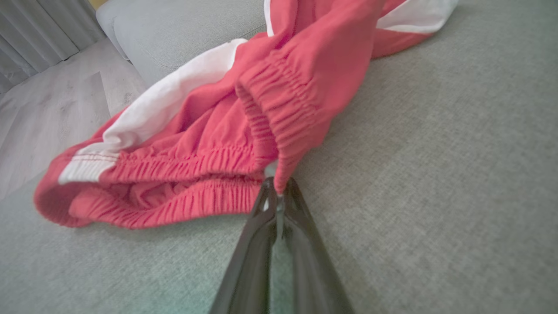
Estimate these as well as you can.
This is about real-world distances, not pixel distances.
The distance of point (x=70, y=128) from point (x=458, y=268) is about 158.1cm.
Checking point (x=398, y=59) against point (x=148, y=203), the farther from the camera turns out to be point (x=398, y=59).
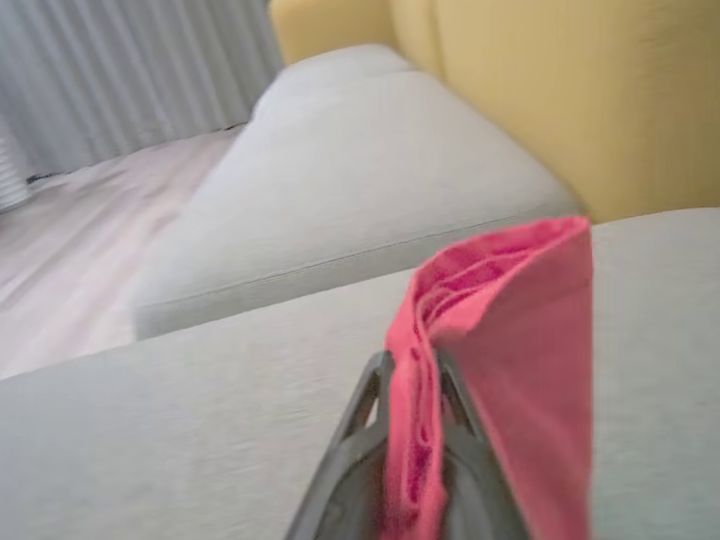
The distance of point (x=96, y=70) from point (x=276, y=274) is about 349.0cm.
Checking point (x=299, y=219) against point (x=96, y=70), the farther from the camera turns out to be point (x=96, y=70).
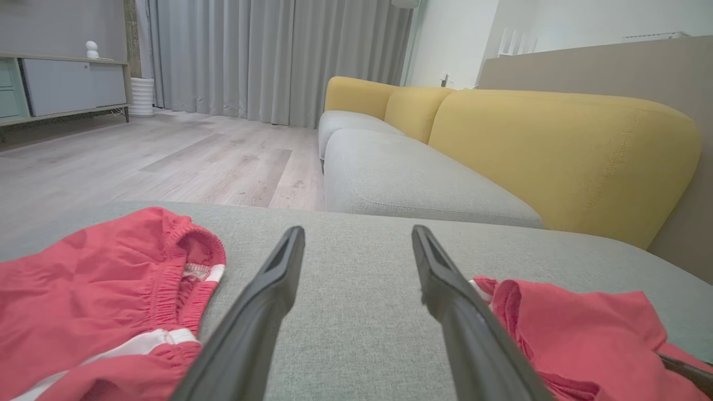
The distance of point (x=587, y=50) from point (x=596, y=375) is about 135.2cm.
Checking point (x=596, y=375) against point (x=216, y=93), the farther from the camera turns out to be point (x=216, y=93).
